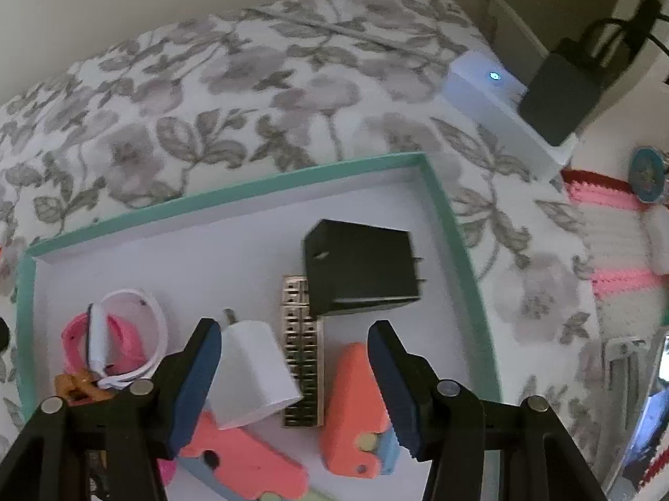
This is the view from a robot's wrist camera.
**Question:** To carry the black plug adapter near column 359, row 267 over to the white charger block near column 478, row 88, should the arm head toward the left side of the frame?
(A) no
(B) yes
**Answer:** A

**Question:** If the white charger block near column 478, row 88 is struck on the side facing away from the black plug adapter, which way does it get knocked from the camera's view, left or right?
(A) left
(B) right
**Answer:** A

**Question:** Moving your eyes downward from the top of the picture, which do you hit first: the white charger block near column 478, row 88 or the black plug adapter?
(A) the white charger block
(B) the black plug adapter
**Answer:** A

